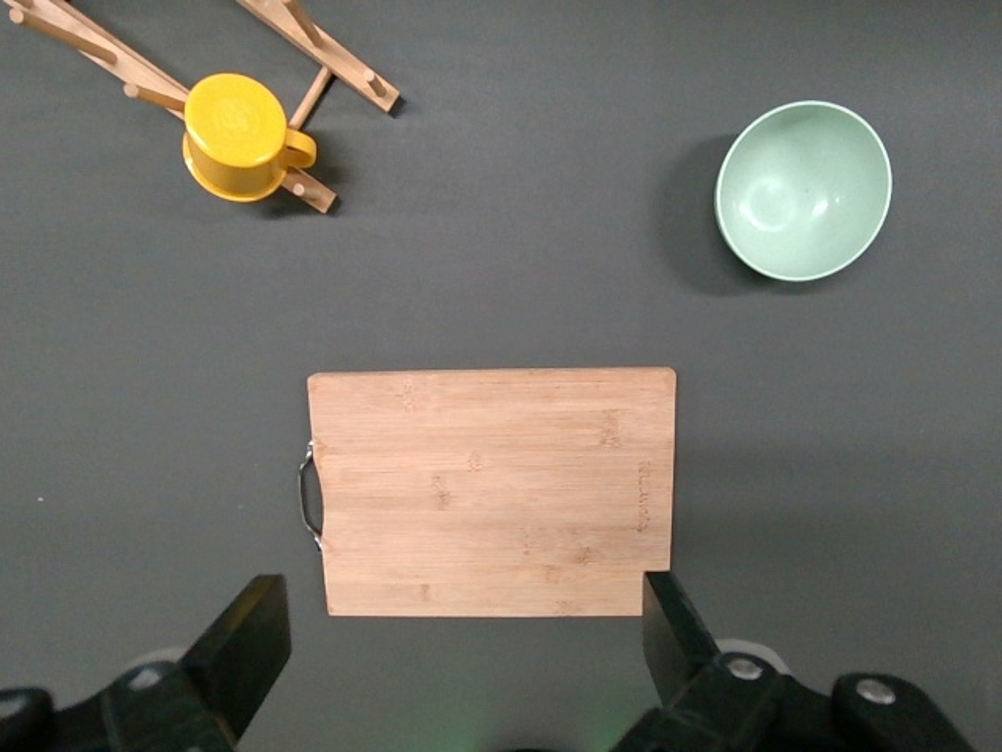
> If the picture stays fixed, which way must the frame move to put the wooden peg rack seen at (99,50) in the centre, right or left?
Left.
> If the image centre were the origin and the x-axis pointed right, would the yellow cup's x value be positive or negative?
Negative.
